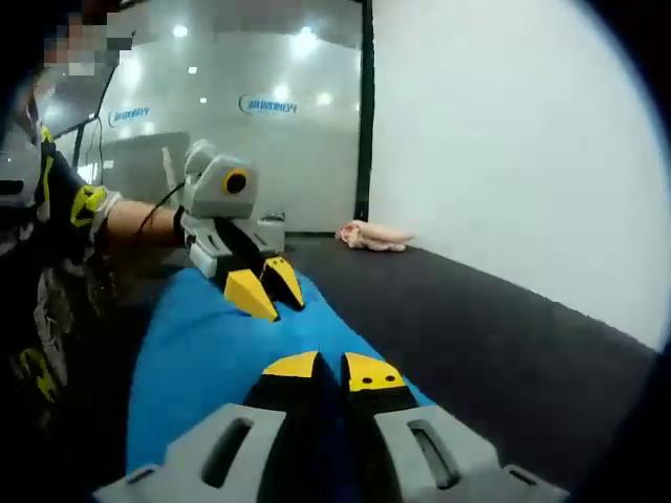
**how far away is the spot at pixel 447,167 from the spot at pixel 433,348
[m] A rough figure will do.**
~0.53 meters.

**The spot at pixel 360,129 to the spot at pixel 396,195, how far? [m] A rough figure will do.**
~0.39 meters.

**Who's closer to the camera, the spot at pixel 360,129 or the spot at pixel 497,304?**
The spot at pixel 497,304.

**Measure how far the spot at pixel 497,304 and the spot at pixel 311,130 are from each other. [m] A rough figure will do.**
~0.87 meters.

**How much greater is the camera distance to the spot at pixel 396,195 than to the spot at pixel 447,167? [m] A rough figure will do.**
~0.23 meters.

**Quick one: depth of the spot at pixel 311,130? [m] A rough figure will do.**
~0.82 meters.

